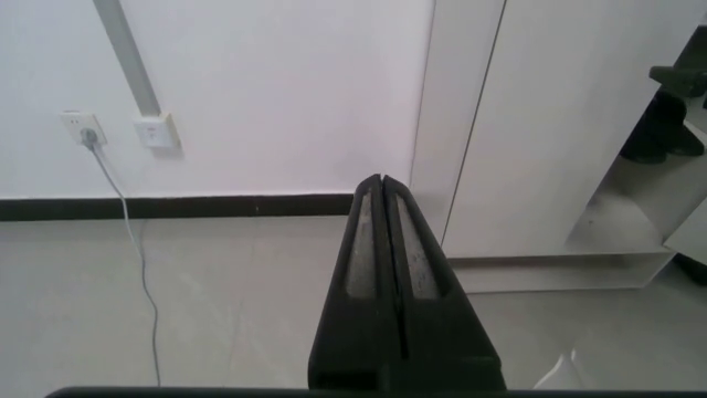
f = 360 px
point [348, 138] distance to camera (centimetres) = 59.8
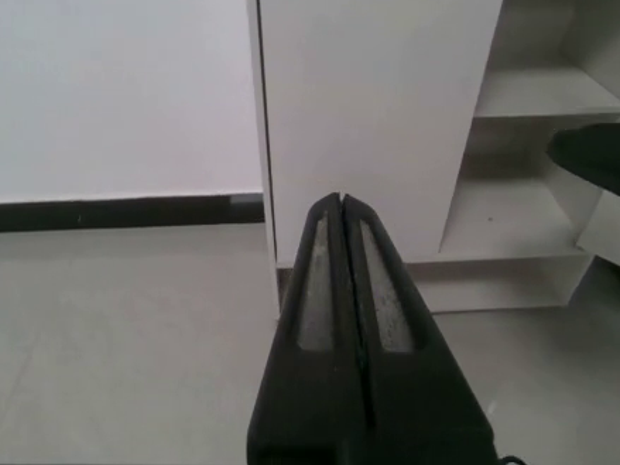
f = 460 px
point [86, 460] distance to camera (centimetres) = 46.6
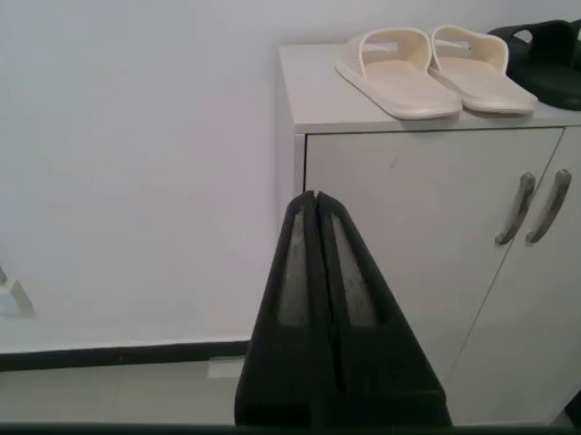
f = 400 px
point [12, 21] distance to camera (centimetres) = 38.3
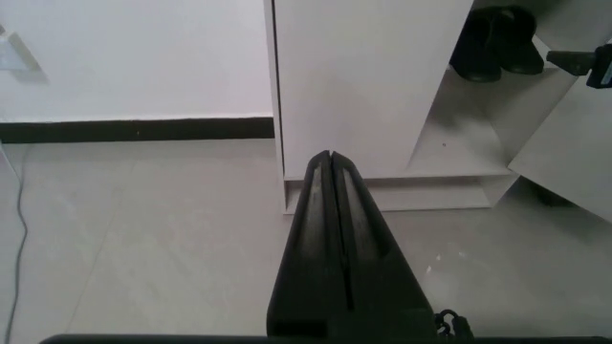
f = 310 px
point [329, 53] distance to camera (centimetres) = 30.7
